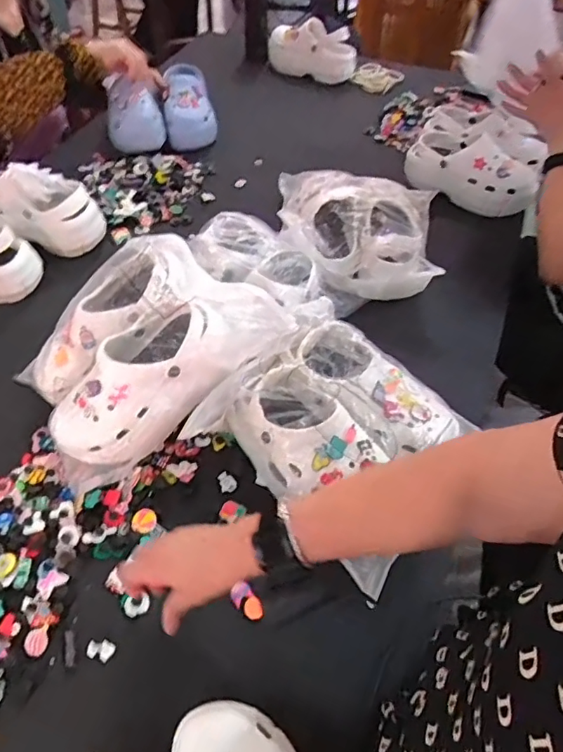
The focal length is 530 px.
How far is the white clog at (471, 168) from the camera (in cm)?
108.6
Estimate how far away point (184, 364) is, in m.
0.611
